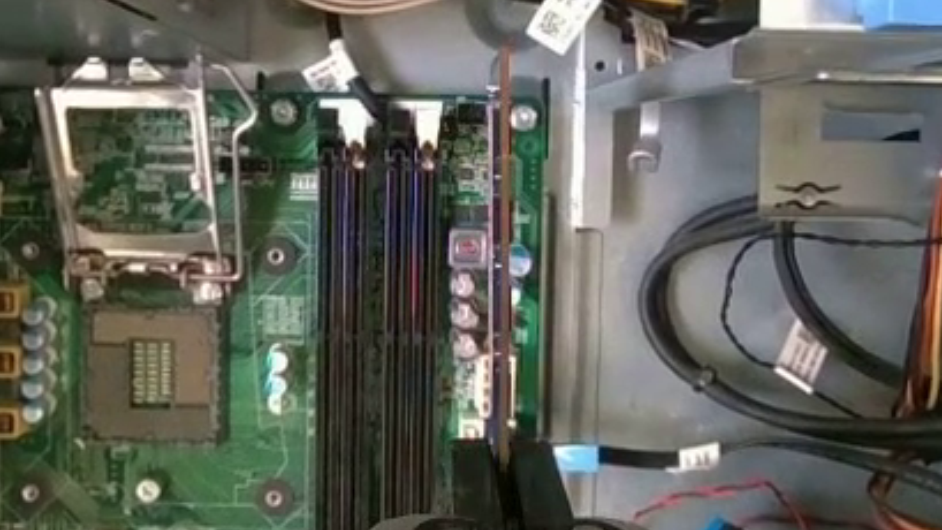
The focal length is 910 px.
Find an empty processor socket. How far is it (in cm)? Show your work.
Location: (150, 374)
Opposite edges: (86, 374), (217, 374)
Size in the image = 217 − 86 = 131 px
Actual size ≈ 4.0 cm
Depth = focal length × actual size ÷ size in the image = 910 × 4.0 ÷ 131 = 27.8 cm
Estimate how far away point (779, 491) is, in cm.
29.1
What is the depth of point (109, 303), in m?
0.277
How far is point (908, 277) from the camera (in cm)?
28.8
